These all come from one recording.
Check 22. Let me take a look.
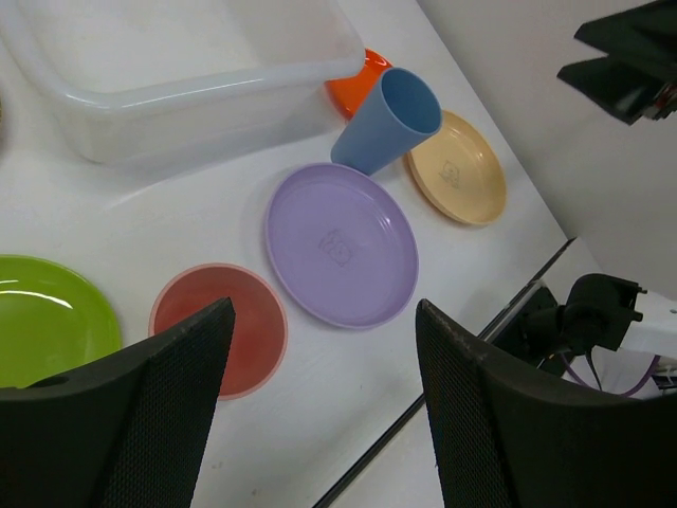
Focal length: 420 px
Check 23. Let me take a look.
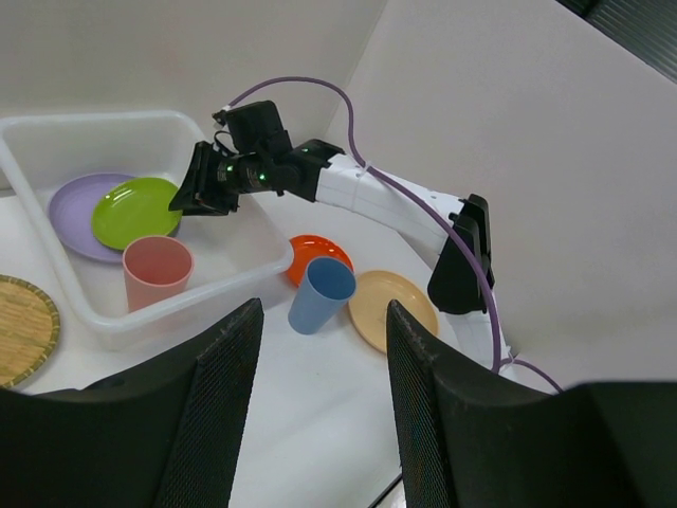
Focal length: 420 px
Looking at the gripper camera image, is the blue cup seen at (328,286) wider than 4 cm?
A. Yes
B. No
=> A
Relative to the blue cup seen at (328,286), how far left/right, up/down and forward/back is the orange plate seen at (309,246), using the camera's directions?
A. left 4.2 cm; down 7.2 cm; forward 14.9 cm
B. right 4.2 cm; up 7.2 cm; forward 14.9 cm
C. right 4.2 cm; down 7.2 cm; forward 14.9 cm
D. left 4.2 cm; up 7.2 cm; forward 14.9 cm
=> D
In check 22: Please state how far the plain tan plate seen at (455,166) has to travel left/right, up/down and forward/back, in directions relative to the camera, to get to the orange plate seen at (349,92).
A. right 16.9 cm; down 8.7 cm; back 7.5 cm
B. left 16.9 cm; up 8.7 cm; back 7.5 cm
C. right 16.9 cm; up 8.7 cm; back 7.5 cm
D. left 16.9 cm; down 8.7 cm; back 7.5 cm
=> B
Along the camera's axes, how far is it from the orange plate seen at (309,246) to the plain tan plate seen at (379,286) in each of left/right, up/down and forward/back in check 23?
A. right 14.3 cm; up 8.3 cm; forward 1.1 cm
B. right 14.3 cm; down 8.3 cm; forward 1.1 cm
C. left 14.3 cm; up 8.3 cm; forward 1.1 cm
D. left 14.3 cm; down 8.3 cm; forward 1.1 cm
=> B
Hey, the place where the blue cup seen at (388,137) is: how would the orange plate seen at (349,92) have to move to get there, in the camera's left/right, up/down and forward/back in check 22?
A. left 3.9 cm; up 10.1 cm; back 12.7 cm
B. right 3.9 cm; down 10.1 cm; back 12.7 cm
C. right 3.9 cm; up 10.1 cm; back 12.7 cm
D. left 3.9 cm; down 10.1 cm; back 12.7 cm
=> B
